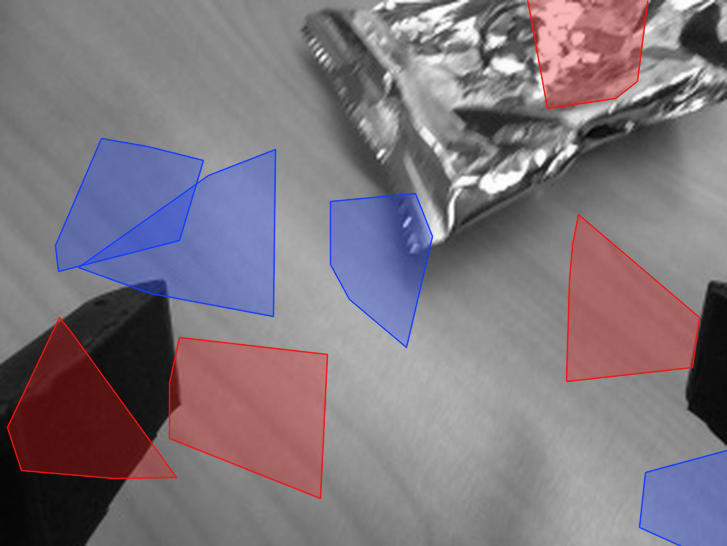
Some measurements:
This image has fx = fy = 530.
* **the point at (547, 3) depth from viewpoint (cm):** 17.5
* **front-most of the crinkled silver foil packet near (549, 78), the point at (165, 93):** crinkled silver foil packet near (549, 78)
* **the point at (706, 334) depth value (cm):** 8.1
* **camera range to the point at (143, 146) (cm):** 17.9
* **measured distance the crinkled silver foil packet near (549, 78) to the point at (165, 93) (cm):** 13.3
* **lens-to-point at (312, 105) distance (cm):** 18.9
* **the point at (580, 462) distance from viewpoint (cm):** 13.5
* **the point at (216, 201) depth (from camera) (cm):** 16.9
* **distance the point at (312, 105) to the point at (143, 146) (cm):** 5.9
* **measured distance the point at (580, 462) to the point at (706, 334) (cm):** 6.7
